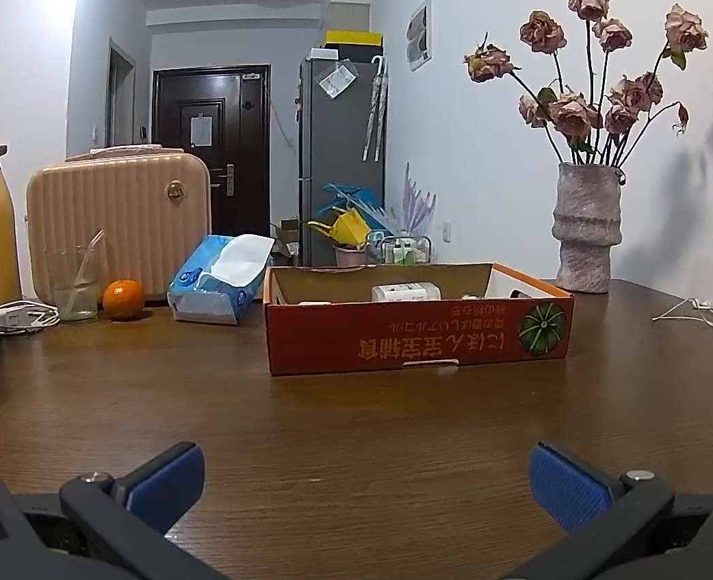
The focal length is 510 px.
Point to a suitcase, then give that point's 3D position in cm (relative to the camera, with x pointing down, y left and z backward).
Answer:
[118, 220], at (-11.1, 36.5, -72.1)

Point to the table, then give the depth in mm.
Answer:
(371, 411), 411 mm

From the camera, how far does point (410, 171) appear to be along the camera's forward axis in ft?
9.254

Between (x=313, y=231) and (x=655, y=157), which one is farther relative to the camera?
(x=313, y=231)

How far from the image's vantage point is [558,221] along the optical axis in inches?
35.70

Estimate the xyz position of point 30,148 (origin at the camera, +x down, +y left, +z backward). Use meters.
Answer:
(-0.857, 1.910, -2.475)

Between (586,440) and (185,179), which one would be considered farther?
(185,179)

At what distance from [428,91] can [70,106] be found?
2.048 m

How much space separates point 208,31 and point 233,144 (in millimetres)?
1238

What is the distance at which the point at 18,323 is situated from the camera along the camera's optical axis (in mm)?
608

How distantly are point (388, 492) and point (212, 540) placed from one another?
0.111 m

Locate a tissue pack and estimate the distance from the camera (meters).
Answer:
(217, 281), 0.630 meters

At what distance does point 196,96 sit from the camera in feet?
15.419

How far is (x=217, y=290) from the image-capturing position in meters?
0.640

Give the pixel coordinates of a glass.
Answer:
[74,285]

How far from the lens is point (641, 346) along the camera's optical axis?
57.3cm

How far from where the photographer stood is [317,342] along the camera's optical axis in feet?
1.584

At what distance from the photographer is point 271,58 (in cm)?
473.8

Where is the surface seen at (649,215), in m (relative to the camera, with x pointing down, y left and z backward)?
(-0.169, -0.628, -0.966)

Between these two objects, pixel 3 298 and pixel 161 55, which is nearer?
pixel 3 298

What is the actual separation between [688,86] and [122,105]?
4.297m
